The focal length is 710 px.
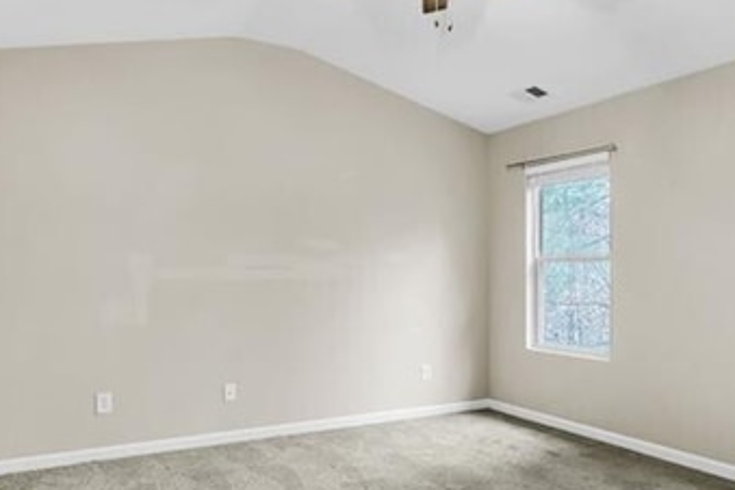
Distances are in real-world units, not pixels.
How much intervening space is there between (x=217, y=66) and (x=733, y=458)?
4.15 meters

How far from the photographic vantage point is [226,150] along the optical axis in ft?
16.7

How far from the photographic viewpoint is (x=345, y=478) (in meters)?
4.08

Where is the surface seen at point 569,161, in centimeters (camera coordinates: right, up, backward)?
(148, 61, -504)

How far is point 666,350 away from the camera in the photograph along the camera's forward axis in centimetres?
421

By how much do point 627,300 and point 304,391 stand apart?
7.88 ft

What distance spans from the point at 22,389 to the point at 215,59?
2449 mm

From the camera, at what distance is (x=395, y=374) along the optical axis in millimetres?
5559

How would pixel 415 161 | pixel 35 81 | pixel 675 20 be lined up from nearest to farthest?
pixel 675 20 < pixel 35 81 < pixel 415 161

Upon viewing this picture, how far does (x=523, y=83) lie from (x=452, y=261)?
1641mm

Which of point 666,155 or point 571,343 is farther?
point 571,343

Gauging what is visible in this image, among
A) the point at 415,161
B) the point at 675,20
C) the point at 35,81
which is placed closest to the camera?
the point at 675,20

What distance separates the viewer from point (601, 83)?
4538 mm

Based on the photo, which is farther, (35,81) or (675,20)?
(35,81)

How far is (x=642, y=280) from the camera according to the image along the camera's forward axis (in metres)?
4.42

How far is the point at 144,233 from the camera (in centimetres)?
485

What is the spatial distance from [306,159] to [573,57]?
2072mm

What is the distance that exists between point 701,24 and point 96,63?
3.65m

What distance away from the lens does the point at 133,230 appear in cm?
482

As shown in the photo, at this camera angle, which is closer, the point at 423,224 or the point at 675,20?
the point at 675,20

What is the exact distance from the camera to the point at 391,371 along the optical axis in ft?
18.2

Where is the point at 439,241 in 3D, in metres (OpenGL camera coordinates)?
(0.61, 0.02, -5.79)

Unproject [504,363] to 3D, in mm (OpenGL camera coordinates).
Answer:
(1154, -992, -5785)
